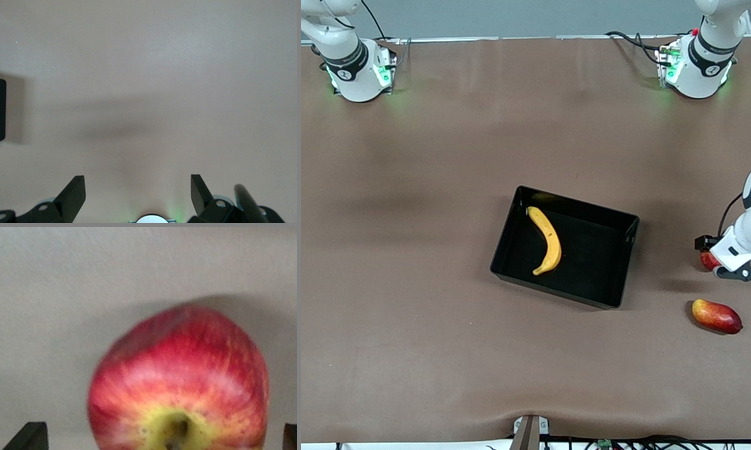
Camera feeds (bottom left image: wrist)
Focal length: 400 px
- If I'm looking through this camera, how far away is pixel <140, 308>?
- 19.2 cm
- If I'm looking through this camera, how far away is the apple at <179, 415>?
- 13.9 cm
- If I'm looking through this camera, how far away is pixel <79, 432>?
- 22.6 cm
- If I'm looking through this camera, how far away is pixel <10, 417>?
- 23.1 cm
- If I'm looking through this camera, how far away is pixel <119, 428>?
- 14.3 cm
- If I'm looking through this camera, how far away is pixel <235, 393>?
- 13.2 cm
